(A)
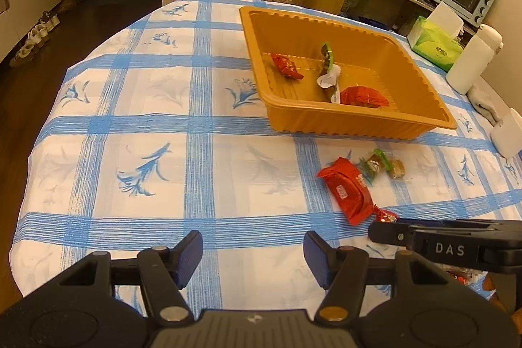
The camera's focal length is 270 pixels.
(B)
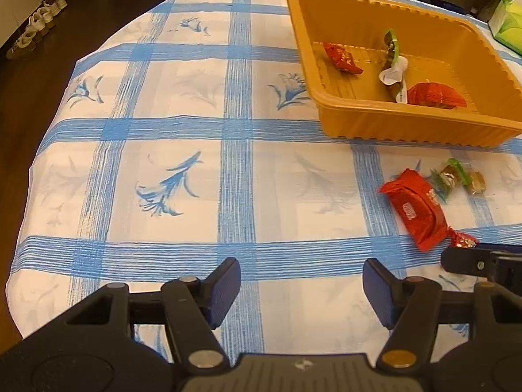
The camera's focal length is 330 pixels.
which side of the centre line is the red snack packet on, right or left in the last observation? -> Right
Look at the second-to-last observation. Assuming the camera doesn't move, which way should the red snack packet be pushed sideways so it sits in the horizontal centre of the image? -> Left
